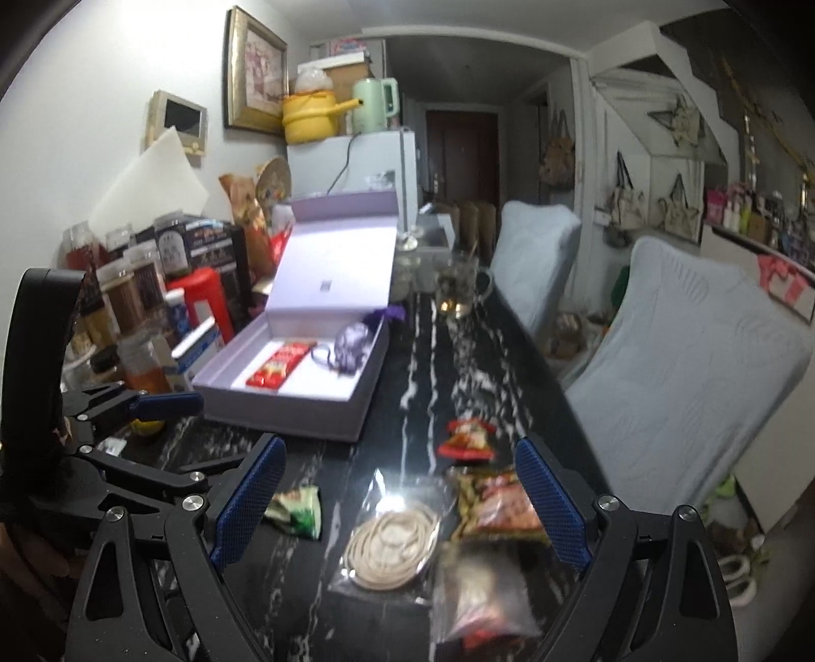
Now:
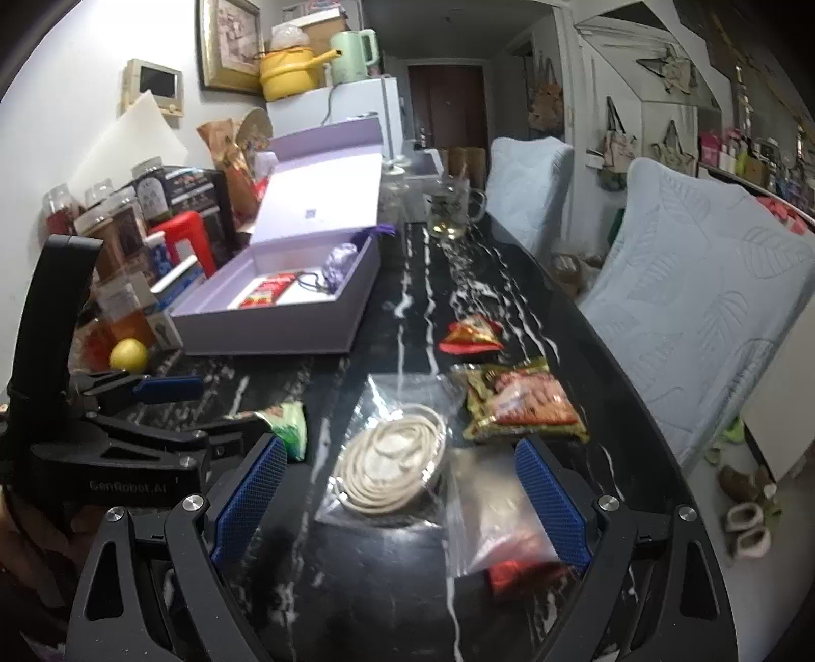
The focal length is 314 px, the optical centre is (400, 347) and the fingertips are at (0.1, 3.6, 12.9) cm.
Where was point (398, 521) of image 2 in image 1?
[395, 597]
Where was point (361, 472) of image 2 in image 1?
[367, 555]
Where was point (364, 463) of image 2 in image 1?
[370, 547]
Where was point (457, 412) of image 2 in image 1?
[448, 514]
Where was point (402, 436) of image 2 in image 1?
[402, 528]
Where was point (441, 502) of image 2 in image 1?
[430, 587]
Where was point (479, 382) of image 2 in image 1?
[469, 488]
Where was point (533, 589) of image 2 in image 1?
[497, 650]
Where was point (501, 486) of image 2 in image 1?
[477, 578]
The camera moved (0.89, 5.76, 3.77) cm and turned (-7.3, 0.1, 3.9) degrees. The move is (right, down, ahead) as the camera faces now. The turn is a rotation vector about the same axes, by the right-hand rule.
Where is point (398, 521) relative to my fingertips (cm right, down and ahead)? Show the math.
In image 1: (395, 597)
Lens distortion: too large to triangulate
Depth ≈ 16.8 cm
Right of the camera ≈ -0.1 cm
Down from the camera ≈ 10.4 cm
Offset = (right, down, depth) - fingertips = (-0.1, 10.4, 16.8) - (0.1, 3.6, 12.9) = (-0.2, 6.8, 3.9) cm
Would closing now pinch that exact spot? no
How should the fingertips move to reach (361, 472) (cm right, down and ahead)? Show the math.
In image 1: (367, 555)
Lens distortion: too large to triangulate
Depth ≈ 18.3 cm
Right of the camera ≈ -2.5 cm
Down from the camera ≈ 7.8 cm
Offset = (right, down, depth) - fingertips = (-2.5, 7.8, 18.3) - (0.1, 3.6, 12.9) = (-2.6, 4.2, 5.4) cm
Would closing now pinch that exact spot? no
